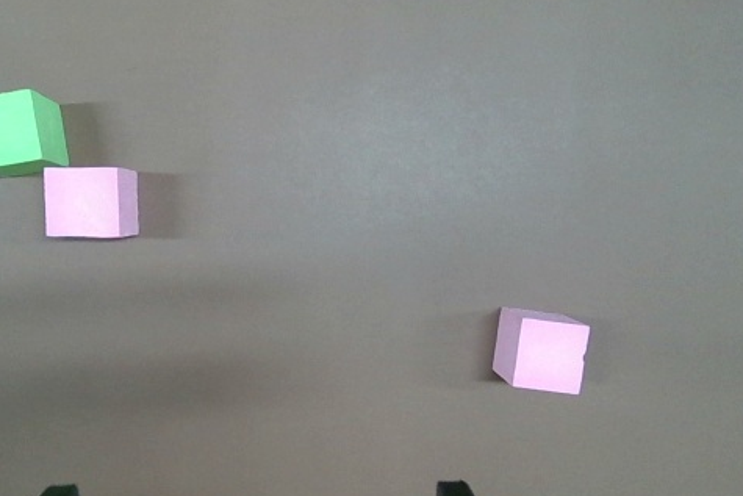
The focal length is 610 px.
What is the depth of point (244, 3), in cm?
54.8
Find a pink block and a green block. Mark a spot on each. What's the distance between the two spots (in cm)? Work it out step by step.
Pink block: at (538, 345), depth ≈ 51.9 cm
Green block: at (13, 127), depth ≈ 50.6 cm
Gap in the image plane ≈ 48.3 cm
Depth gap = 51.9 - 50.6 = 1.3 cm
Straight-line distance = √(gap in the image plane² + depth gap²) = √(48.3² + 1.3²) = 48.3 cm
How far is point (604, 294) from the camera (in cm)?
57.3
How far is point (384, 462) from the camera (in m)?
0.590
